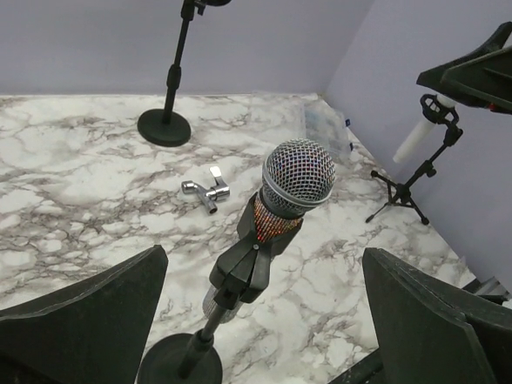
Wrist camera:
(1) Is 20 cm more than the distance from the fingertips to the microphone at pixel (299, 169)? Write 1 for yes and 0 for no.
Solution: 1
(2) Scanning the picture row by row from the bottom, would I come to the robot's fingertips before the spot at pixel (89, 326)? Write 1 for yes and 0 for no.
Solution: 0
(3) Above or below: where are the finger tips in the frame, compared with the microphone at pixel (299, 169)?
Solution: below
